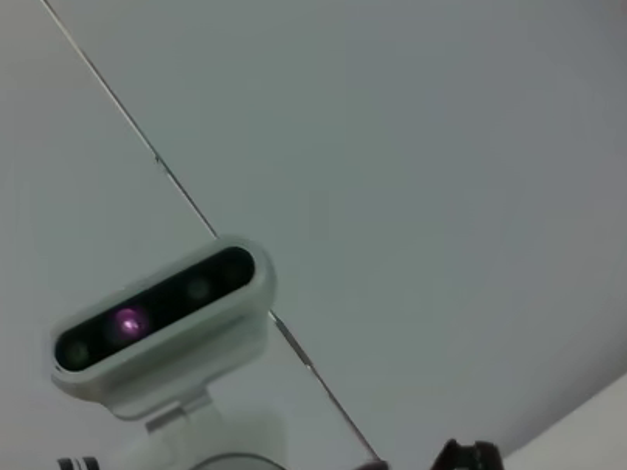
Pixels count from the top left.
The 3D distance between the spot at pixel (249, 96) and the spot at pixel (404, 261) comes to 17.5 centimeters.
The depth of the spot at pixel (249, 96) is 68.6 centimeters.
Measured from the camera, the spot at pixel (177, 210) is 68.3 centimeters away.
